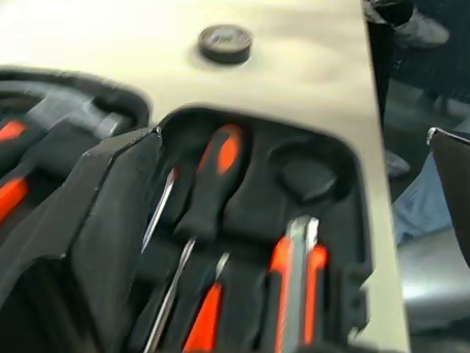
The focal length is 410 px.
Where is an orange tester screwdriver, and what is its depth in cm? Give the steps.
Location: (295, 311)
Edges: (269, 285), (322, 291)
Apparent size = √((322 - 269)² + (291 - 285)²) = 53 px
Real size ≈ 2.8 cm
Depth = focal length × real size / apparent size = 410 × 2.8 / 53 = 21.7 cm
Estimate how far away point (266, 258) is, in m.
0.228
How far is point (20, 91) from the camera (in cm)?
29.1
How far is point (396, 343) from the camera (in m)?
0.222
